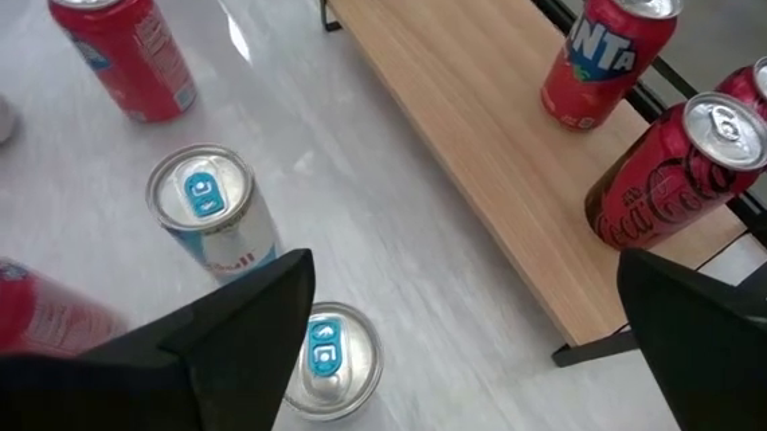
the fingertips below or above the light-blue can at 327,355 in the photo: Above
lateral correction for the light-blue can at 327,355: Left
